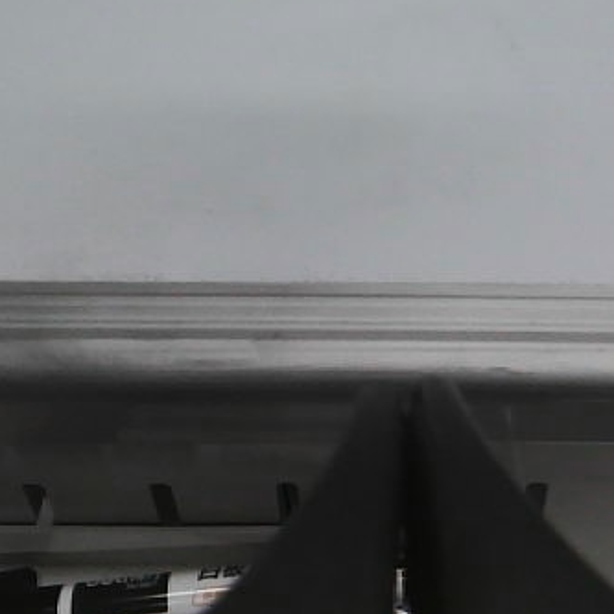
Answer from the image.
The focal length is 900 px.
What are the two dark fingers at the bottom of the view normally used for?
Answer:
Gripping and picking things up
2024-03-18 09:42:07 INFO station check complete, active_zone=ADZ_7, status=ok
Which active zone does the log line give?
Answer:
ADZ_7
distance gripper fingertips→the point near (408,318), in centimeters? Roughly is fine.
Answer:
8 cm
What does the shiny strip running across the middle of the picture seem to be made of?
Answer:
It seems to be made of metal, probably aluminium.
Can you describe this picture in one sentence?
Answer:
A dark gripper with its two fingers close together points toward a pale board with a silvery frame along its lower edge, and a black-and-white item with printed writing is partly visible at the bottom left.
